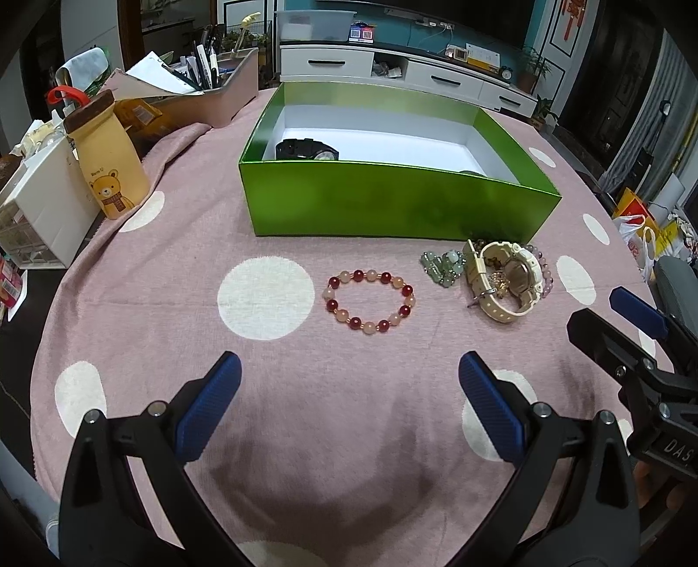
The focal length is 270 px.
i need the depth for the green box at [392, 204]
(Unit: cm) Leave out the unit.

19.3

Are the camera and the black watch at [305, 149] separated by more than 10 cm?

yep

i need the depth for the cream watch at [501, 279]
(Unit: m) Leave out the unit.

0.196

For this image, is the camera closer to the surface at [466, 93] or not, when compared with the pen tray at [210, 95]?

nope

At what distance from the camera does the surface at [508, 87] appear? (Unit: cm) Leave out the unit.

141.2

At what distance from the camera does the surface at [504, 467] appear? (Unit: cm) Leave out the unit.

12.6

